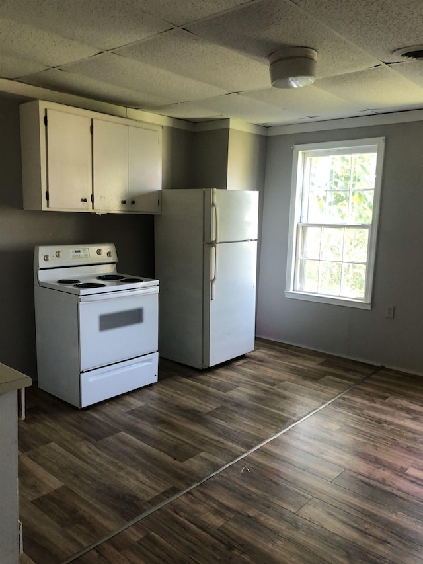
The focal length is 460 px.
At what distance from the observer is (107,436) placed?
2.88m

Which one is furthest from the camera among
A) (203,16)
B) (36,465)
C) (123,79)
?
(123,79)

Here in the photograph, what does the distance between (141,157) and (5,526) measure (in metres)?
3.01

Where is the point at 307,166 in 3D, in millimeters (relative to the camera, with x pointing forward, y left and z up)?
(4676, -964, 1161)

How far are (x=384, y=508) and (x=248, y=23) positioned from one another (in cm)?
235

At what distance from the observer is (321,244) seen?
4.65 m

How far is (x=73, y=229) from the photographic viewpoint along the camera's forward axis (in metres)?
3.82

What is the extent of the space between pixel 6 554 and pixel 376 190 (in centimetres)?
381

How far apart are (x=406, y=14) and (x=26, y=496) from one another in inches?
110

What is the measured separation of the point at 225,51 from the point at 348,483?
7.78 ft

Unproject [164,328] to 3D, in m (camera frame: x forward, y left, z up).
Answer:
(4.28, 0.44, -0.43)

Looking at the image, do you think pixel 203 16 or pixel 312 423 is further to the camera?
pixel 312 423

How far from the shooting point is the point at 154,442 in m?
2.82

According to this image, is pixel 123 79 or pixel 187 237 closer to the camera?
pixel 123 79

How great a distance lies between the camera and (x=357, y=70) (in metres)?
2.76

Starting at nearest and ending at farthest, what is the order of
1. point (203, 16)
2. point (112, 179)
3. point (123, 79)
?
point (203, 16)
point (123, 79)
point (112, 179)

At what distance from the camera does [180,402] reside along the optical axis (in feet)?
11.1

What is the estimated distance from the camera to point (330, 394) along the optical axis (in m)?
3.62

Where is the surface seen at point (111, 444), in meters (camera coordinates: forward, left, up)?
(2.78, 0.60, -0.97)

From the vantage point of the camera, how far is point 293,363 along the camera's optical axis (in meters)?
4.30

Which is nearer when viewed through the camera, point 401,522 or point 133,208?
point 401,522

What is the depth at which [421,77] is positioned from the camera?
288cm

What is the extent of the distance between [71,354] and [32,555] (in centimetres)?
148
